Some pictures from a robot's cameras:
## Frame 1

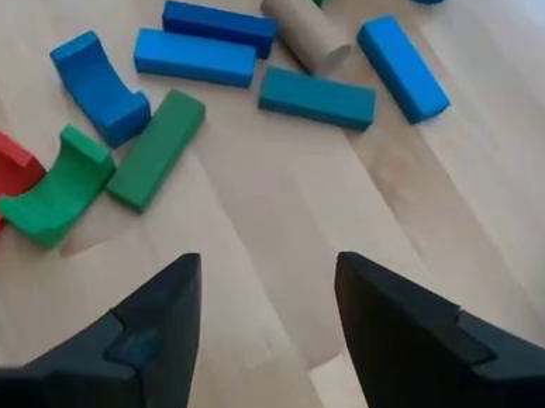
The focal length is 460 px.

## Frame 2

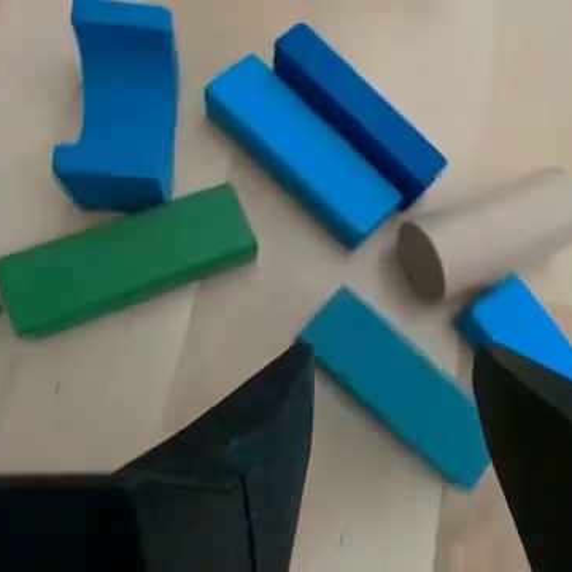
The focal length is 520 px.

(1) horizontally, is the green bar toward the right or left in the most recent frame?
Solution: left
